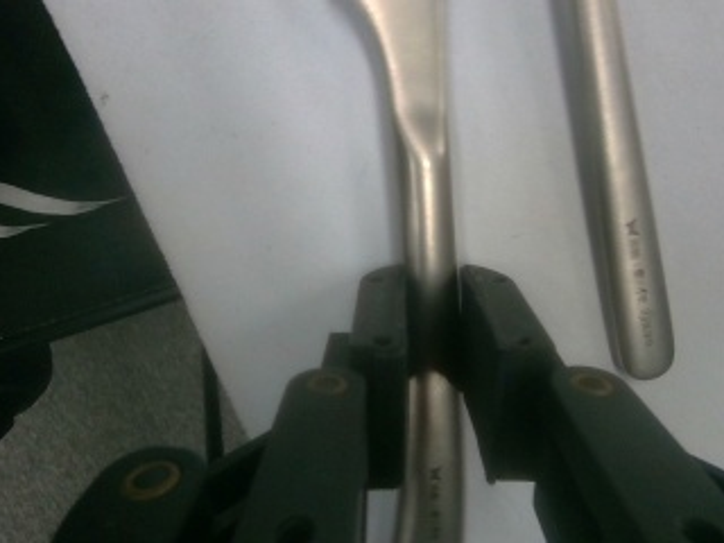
Prompt: Does the spot at x=521, y=437 appear closer to the camera than the table knife at x=424, y=170 in this picture?
Response: Yes

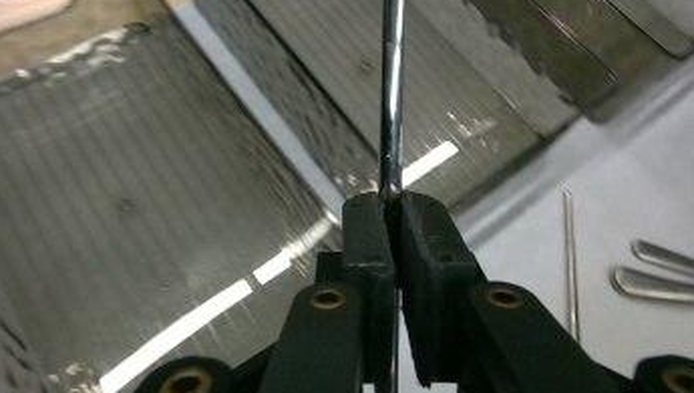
Prompt: Does the spot at x=204, y=339 appear closer to the camera than the spot at x=135, y=164 in this picture?
Response: Yes

